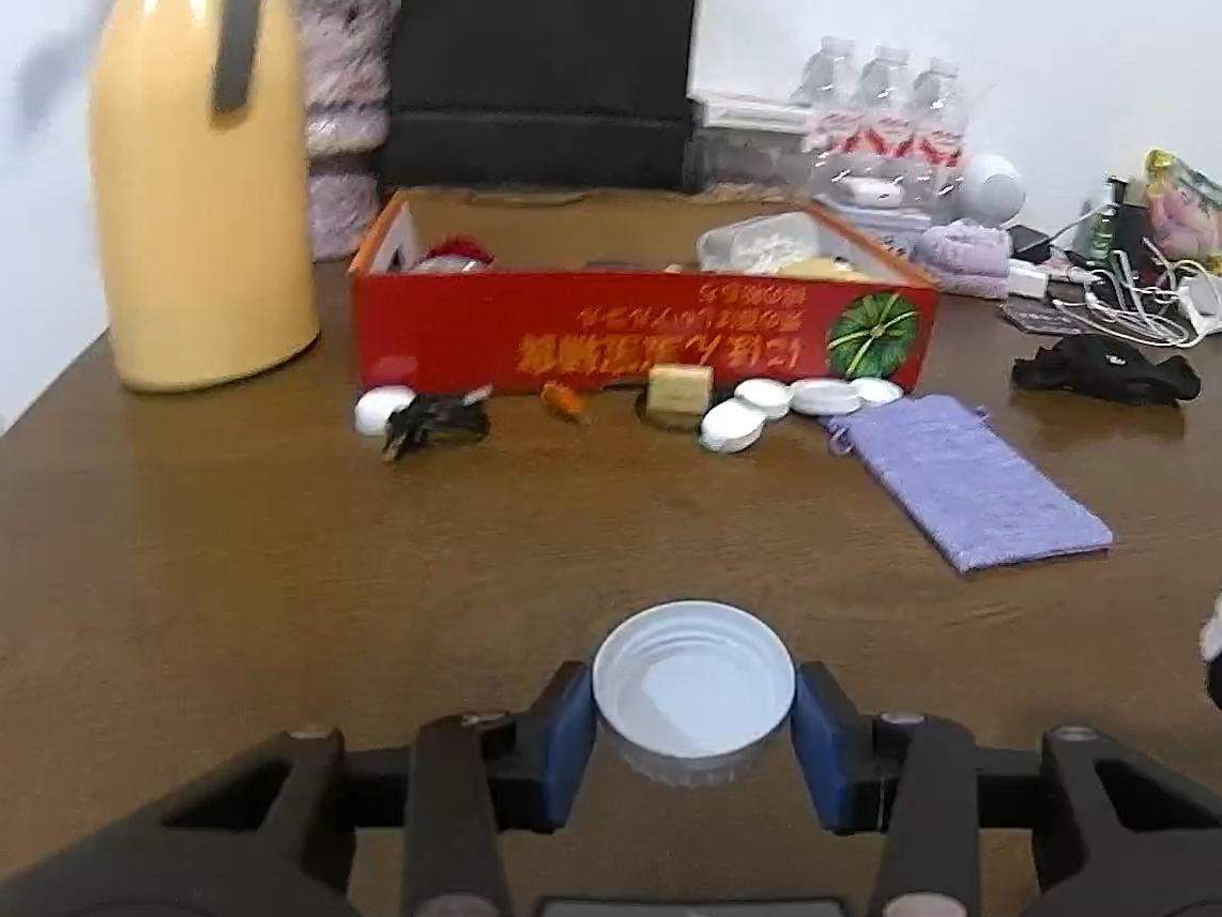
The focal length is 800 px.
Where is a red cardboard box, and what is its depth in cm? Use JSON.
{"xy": [576, 303], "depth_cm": 39.7}
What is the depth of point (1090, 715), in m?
0.252
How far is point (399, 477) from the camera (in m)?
0.339
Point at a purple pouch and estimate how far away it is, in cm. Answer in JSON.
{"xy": [980, 501], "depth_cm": 36.4}
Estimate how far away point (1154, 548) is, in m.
0.353
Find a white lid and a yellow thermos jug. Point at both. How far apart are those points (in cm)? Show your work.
White lid: at (694, 681), depth ≈ 13.6 cm
Yellow thermos jug: at (196, 76), depth ≈ 30.4 cm
Offset across the image ≈ 35.2 cm
Depth offset = 30.4 - 13.6 = 16.8 cm
Total distance = sqrt(offset across the image^2 + depth offset^2) = sqrt(35.2^2 + 16.8^2) = 39.0 cm
